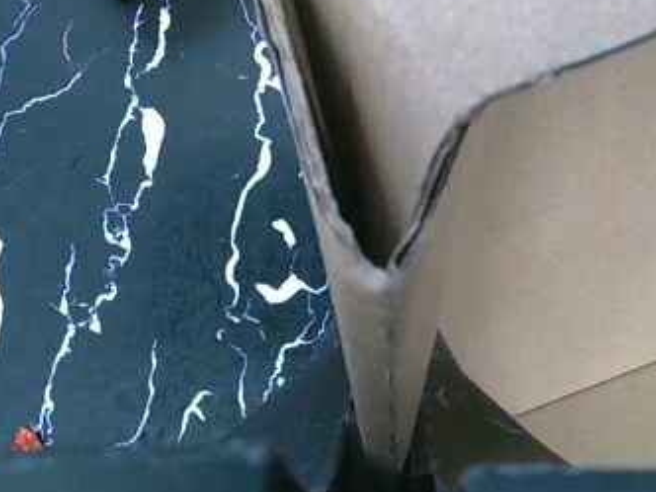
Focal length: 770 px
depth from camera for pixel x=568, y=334 17.7 cm.
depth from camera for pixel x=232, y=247 27.4 cm.
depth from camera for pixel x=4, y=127 30.5 cm.
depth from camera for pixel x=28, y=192 29.5 cm.
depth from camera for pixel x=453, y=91 5.9 cm.
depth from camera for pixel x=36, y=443 26.6 cm.
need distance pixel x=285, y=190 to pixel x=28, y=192 9.7 cm.
